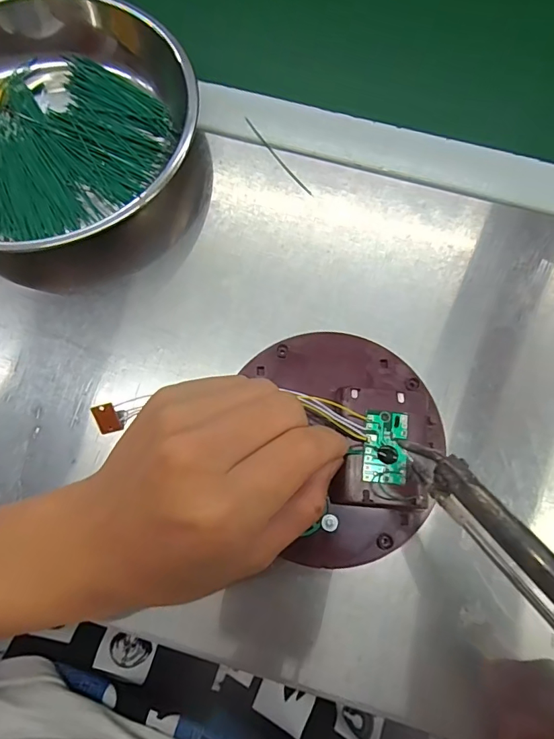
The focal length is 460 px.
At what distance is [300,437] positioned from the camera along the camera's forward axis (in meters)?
0.19

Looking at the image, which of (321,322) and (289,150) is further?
(289,150)

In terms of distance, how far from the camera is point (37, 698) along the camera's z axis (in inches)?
12.08

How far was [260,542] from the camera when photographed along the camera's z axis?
0.20 metres

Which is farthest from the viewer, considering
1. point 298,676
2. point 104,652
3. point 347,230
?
point 298,676

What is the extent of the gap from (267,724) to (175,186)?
0.38 meters

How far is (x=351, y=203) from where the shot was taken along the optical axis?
29.3 cm

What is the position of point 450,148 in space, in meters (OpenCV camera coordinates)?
(0.115, -0.147, 0.307)

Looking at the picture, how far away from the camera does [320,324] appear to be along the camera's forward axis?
0.883ft

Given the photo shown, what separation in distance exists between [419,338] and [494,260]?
7.3 centimetres

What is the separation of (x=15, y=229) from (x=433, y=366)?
0.26 m

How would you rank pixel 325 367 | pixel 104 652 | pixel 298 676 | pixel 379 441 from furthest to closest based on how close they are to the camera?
pixel 298 676
pixel 104 652
pixel 325 367
pixel 379 441

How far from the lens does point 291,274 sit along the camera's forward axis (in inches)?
10.96

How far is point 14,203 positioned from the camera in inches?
11.00

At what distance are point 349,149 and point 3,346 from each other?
24.7 centimetres

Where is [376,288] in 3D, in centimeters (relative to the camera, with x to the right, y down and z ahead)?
(6.0, -4.9, 27.6)

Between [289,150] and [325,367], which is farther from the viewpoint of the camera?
[289,150]

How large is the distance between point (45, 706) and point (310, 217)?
14.32 inches

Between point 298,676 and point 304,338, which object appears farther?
point 298,676

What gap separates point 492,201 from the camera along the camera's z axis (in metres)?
0.30

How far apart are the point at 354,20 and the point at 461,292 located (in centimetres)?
69.1

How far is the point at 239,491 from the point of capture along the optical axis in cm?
16.2

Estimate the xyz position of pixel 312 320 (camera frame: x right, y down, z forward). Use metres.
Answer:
(0.021, -0.029, 0.270)
